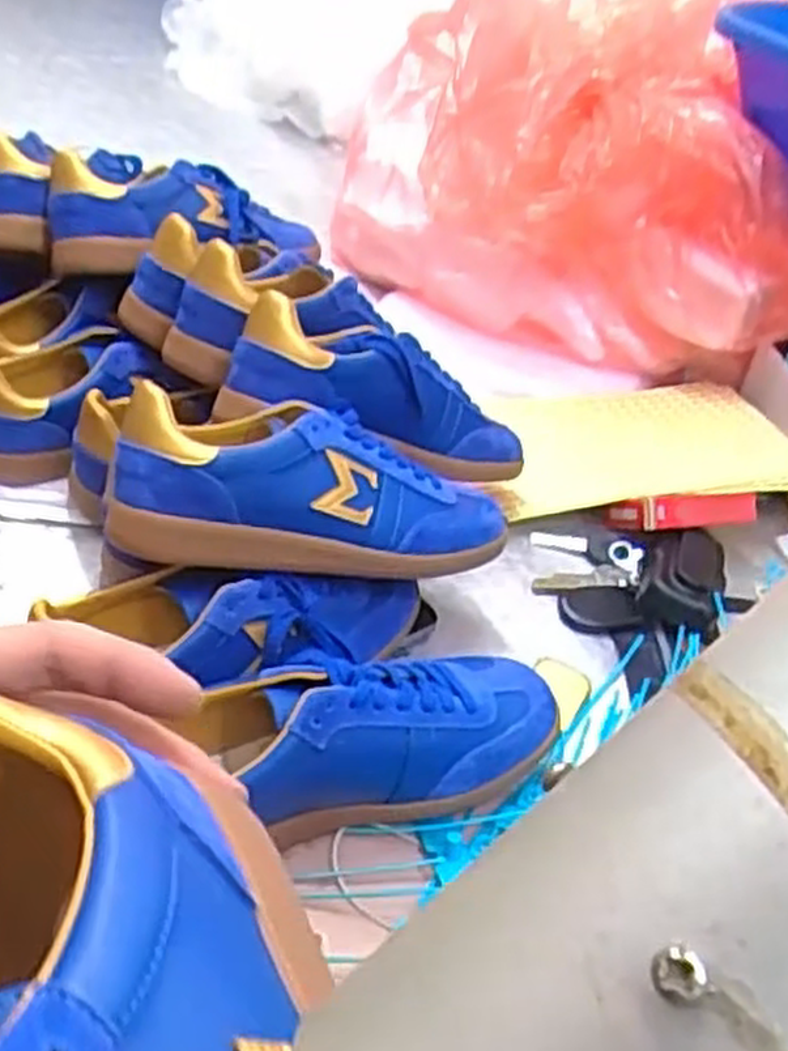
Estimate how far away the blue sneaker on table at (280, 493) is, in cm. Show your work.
Endpoints: (109, 465), (508, 524)
True span ≈ 22.9 cm
Apparent span = √((508 - 109)² + (524 - 465)²) = 403 px
Focal length ≈ 1000 px
Depth = focal length · true span / apparent span = 1000 · 22.9 / 403 = 56.8 cm
